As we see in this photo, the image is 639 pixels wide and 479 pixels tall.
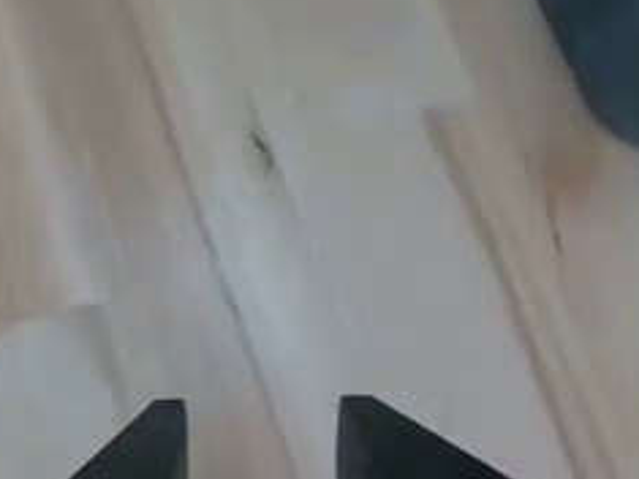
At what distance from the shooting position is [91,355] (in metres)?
0.22

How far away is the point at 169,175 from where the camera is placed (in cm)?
24.4

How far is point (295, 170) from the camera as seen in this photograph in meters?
0.26

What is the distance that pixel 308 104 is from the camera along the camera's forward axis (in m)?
0.26

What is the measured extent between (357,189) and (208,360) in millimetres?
68

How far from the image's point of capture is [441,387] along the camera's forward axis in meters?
0.25

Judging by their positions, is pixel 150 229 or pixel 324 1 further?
pixel 324 1

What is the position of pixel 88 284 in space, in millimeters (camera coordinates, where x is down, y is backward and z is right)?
(12, -227, -61)

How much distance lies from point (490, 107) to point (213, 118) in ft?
0.29

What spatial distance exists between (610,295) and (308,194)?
0.10 meters

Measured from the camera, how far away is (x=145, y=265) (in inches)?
9.22

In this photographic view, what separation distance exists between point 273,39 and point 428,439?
0.19m

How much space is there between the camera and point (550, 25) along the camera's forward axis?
30.1cm

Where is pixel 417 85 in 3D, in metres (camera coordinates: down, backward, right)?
(-0.046, -0.278, 0.028)

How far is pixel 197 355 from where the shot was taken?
9.12 inches

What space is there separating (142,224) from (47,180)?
2.8 centimetres

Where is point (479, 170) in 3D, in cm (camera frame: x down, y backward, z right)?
(-2.1, -27.7, 4.7)

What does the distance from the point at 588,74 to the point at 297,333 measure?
12.6 centimetres

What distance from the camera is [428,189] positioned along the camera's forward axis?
10.59 inches

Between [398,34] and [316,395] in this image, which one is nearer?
[316,395]
